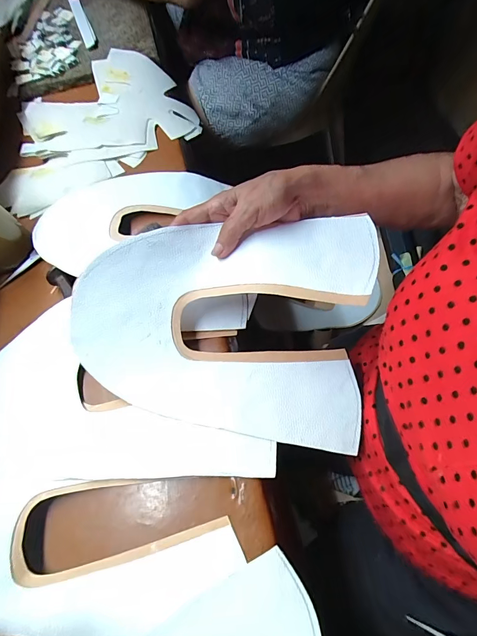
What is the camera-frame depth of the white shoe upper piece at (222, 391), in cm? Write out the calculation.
Edge pixels: (73, 293), (371, 293)
Real size parallel to the image plane ≈ 29.3 cm
Size in pixels = 371 - 73 = 298 px
Focal length ≈ 340 px
Distance from the camera = focal length × real size / size in pixels = 340 × 29.3 / 298 = 33.4 cm
